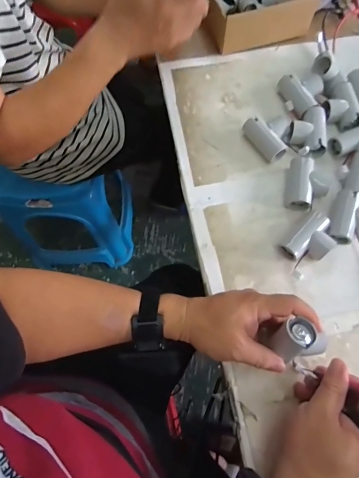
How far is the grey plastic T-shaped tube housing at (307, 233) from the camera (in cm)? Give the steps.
Endpoints: (289, 255), (328, 218)
True size ~ 7.5 cm
Size in the image = sqrt((328 - 289)**2 + (255 - 218)**2) = 54 px
Focal length ~ 320 px
Distance = focal length * true size / size in the image = 320 * 7.5 / 54 = 44.4 cm
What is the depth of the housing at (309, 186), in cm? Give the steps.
Endpoints: (303, 155), (303, 210)
True size ~ 8.0 cm
Size in the image = 210 - 155 = 55 px
Distance = focal length * true size / size in the image = 320 * 8.0 / 55 = 46.5 cm
